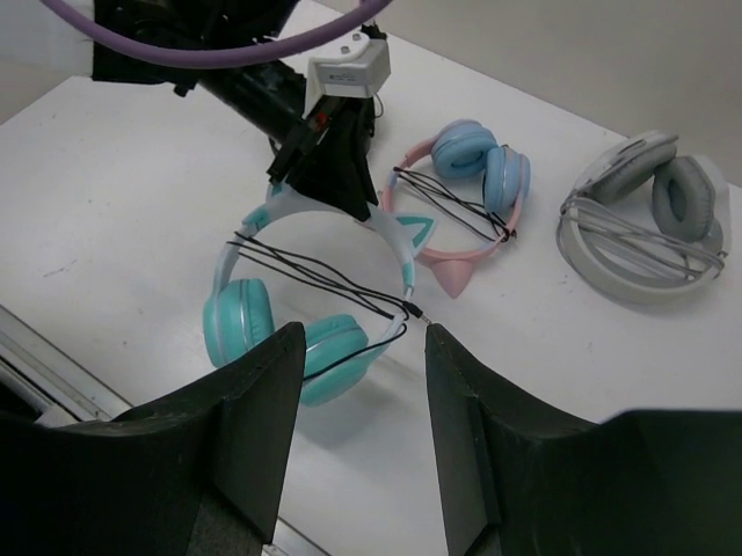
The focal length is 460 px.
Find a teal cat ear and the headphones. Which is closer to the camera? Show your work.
Teal cat ear: at (419, 226), depth ≈ 44.4 cm
Headphones: at (640, 265), depth ≈ 58.1 cm
Compare the depths: 44.4 < 58.1
Answer: teal cat ear
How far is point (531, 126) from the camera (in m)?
0.701
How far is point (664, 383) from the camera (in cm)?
52.0
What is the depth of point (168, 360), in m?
0.511
